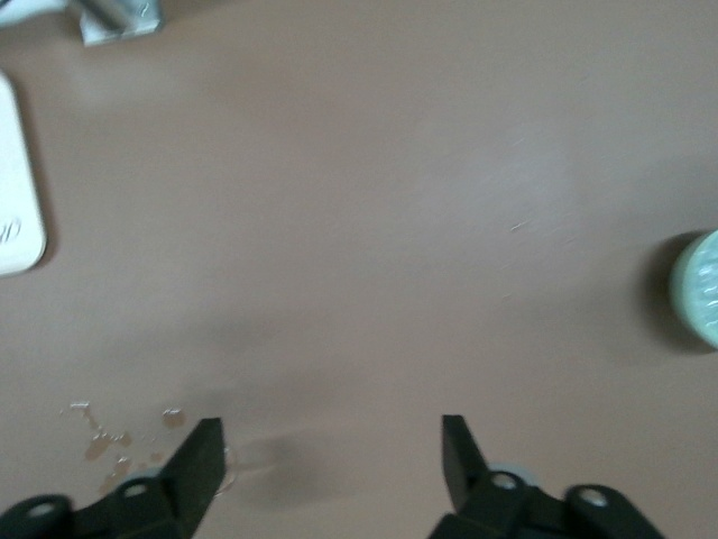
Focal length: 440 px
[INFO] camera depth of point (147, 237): 479 millimeters
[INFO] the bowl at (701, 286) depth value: 444 millimeters
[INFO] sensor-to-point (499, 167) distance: 472 millimeters
